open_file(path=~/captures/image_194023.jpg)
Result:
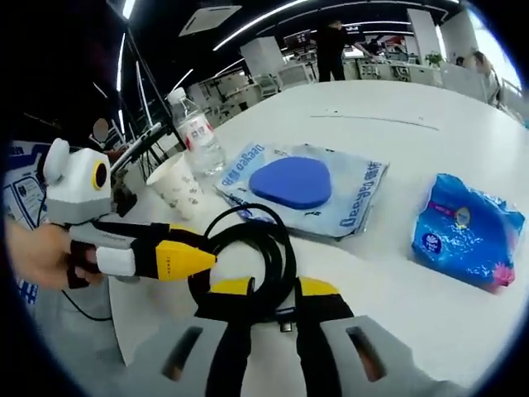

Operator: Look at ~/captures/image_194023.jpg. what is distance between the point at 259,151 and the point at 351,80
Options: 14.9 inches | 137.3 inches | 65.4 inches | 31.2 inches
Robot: 31.2 inches
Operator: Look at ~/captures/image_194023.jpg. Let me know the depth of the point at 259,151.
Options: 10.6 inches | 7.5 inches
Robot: 10.6 inches
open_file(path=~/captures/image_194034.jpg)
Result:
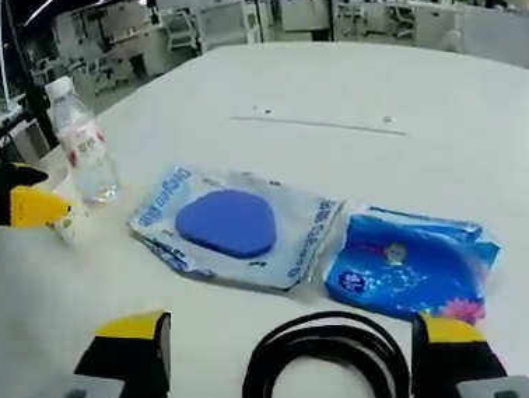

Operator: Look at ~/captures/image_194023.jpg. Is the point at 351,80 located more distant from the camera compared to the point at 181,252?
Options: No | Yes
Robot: Yes
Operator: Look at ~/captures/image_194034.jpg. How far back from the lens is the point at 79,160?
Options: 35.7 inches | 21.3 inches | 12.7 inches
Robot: 12.7 inches
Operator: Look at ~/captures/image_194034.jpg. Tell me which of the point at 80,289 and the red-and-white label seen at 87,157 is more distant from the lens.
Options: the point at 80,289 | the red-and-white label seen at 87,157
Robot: the red-and-white label seen at 87,157
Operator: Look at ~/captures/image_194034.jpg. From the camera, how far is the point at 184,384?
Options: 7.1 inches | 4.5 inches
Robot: 7.1 inches
